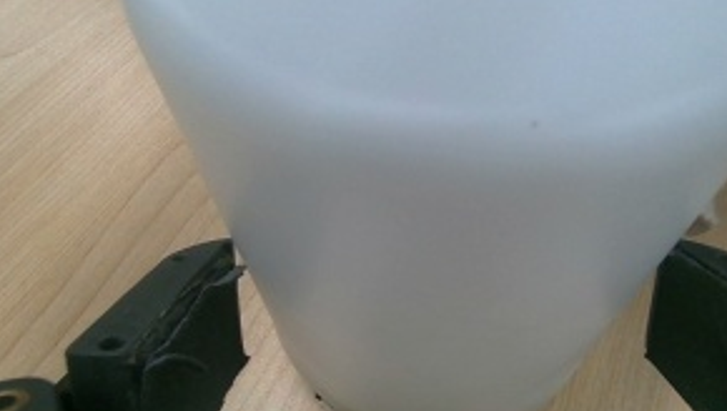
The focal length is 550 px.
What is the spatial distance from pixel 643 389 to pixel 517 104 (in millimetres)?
138

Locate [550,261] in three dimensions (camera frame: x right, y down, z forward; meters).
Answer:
(0.021, 0.006, 0.059)

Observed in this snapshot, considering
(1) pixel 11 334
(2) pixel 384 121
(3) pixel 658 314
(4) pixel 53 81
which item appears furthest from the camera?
(4) pixel 53 81

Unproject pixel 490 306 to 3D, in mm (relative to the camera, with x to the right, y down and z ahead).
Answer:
(18, 14, 74)

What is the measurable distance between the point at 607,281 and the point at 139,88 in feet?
0.684

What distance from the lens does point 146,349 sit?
0.068 meters

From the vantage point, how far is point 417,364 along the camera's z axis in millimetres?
92

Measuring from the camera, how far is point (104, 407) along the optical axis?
0.066 meters

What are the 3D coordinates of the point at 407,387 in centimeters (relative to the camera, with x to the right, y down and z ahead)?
(0.8, 3.4, 10.1)

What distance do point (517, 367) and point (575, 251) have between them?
0.047 metres

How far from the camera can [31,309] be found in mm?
172

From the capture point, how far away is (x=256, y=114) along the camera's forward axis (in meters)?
0.047

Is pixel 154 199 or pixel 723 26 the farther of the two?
pixel 154 199

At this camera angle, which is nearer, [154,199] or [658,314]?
[658,314]

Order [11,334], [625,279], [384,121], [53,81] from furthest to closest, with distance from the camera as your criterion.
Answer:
[53,81] > [11,334] > [625,279] > [384,121]

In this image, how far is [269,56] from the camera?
0.153 ft

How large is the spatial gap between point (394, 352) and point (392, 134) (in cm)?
4.1

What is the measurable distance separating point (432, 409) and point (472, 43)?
0.278 feet

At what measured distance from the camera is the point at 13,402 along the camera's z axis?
63mm

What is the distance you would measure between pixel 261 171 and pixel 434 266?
2.4 cm

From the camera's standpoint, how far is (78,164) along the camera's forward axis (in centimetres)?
20.4

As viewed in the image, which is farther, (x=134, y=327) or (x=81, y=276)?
(x=81, y=276)

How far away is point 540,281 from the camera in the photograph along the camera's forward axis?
69 mm
